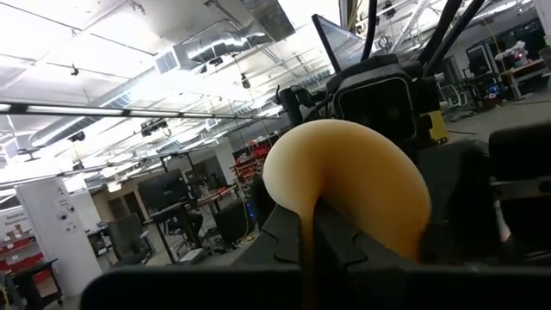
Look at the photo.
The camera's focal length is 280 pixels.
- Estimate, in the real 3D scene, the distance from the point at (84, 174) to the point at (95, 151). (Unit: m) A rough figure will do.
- 0.5 m.
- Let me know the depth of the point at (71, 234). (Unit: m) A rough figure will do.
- 4.9 m.
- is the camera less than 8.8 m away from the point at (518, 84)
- Yes.
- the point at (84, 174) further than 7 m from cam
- No.
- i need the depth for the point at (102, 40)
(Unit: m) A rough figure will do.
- 3.0 m.
